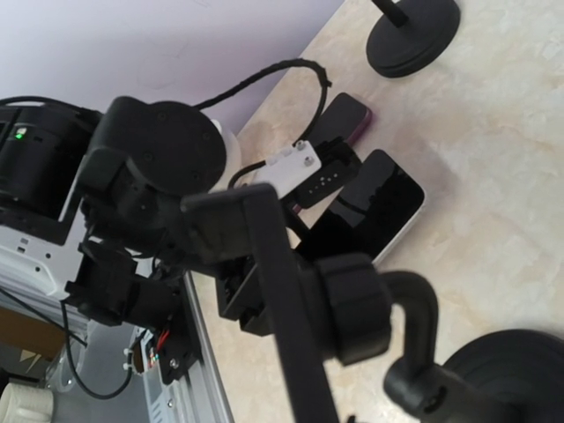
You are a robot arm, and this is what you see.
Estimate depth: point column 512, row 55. 13.7 inches
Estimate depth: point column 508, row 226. 11.5 inches
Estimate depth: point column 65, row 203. 10.7 inches
